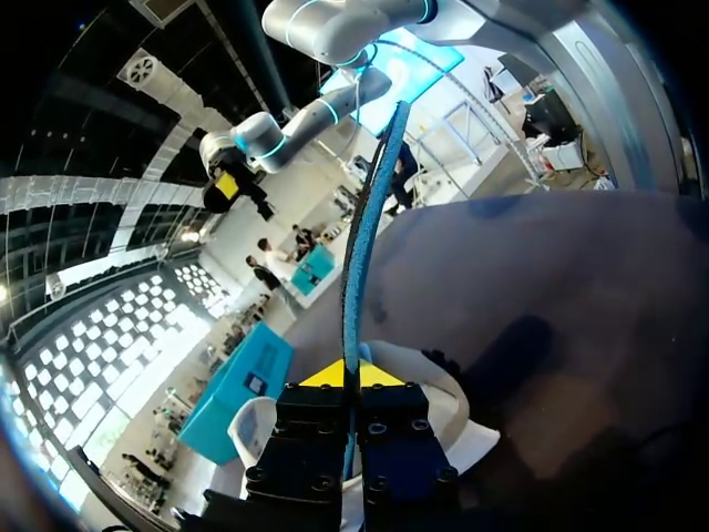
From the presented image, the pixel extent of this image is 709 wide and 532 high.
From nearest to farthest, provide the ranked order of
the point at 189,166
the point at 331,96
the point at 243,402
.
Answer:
the point at 243,402, the point at 331,96, the point at 189,166

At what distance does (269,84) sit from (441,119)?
434.0cm

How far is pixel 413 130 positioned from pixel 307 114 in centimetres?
323.7

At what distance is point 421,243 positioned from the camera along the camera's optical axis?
53.3cm

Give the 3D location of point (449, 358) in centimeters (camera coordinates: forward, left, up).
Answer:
(22.3, -10.3, -9.3)

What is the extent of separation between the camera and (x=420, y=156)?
149.20 inches

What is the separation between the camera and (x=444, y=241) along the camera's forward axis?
0.443 meters

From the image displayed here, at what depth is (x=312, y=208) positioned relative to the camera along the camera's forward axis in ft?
20.092

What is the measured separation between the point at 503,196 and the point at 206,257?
809.3 centimetres

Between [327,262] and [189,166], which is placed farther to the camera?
[189,166]

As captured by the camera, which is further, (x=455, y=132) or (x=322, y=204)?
(x=322, y=204)

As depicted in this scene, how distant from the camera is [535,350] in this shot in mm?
143

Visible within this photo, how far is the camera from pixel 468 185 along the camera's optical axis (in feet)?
8.067

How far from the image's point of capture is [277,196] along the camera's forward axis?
630.2 centimetres

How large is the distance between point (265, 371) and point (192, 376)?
671.6 centimetres

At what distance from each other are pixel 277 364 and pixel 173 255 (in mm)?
8201

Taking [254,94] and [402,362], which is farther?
[254,94]

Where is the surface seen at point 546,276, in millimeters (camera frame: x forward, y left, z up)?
(181, -200, -5)

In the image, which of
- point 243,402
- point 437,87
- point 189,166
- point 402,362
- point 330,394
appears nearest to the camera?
point 330,394

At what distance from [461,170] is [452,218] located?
3.118 m

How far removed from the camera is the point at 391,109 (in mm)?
1477

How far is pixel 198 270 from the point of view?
6.800 m

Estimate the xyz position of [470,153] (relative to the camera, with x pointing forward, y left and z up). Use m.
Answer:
(2.576, -1.576, 1.584)
